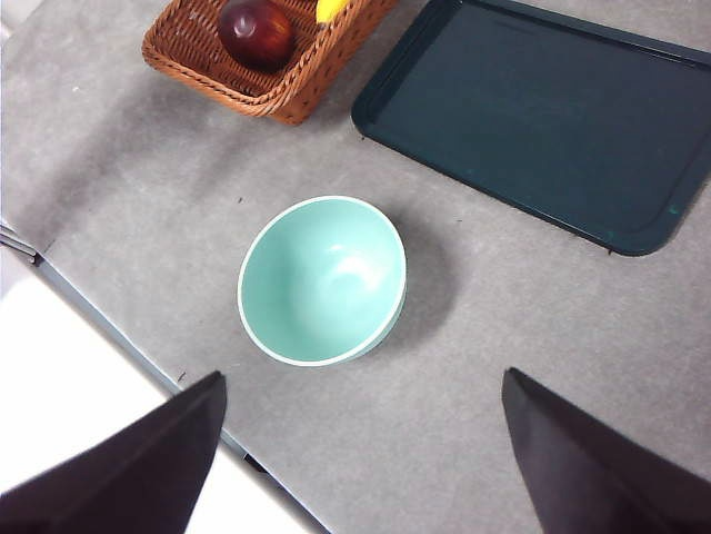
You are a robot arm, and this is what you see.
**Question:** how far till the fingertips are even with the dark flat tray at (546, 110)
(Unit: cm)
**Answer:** 29.6 cm

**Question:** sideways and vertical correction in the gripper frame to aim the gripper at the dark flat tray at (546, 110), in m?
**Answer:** 0.138 m right, 0.043 m up

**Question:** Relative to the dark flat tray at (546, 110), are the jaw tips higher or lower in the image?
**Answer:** lower

